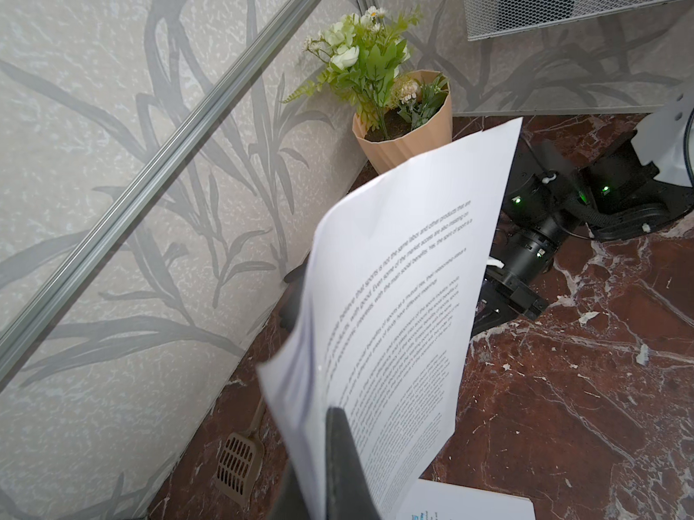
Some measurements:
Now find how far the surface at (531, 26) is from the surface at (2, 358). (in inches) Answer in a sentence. Measured in 3D, the distance from the surface at (2, 358) to the surface at (531, 26) is 36.8 in.
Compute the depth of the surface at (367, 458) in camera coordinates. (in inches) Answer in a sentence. The image puts the surface at (367, 458) at a depth of 5.2 in.
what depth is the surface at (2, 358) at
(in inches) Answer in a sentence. From the viewpoint of this photo, the surface at (2, 358) is 14.2 in away.
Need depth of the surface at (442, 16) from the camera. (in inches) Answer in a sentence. The distance from the camera to the surface at (442, 16) is 26.9 in.
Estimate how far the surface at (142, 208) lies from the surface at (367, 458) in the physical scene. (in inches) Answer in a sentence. The surface at (367, 458) and the surface at (142, 208) are 20.5 in apart.
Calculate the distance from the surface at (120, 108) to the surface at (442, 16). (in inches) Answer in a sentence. The distance of the surface at (120, 108) from the surface at (442, 16) is about 27.2 in.
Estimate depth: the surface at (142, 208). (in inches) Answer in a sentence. Seen from the camera, the surface at (142, 208) lies at a depth of 18.6 in.
